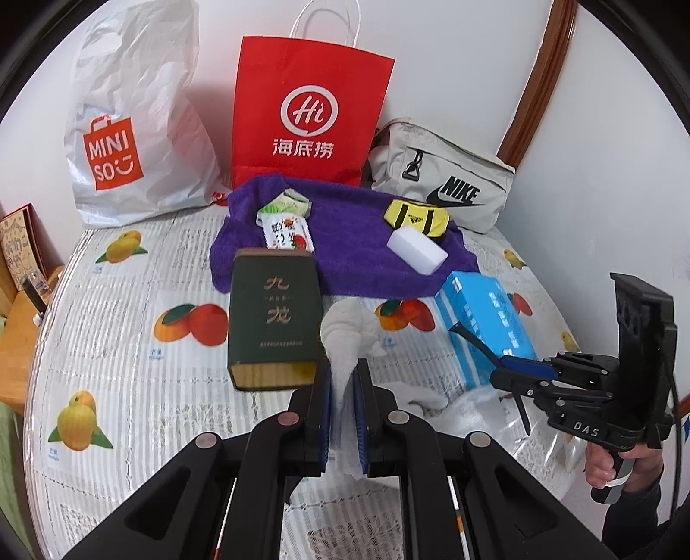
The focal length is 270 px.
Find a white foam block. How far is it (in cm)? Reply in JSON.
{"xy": [408, 244], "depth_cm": 36.2}
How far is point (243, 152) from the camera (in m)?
0.352
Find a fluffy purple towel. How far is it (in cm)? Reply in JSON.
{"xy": [348, 230], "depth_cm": 39.5}
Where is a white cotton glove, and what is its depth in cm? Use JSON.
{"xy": [350, 329], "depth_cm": 13.2}
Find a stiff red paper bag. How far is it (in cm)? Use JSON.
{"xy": [307, 100], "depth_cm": 30.3}
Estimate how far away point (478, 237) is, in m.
0.526
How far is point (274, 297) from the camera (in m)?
0.211
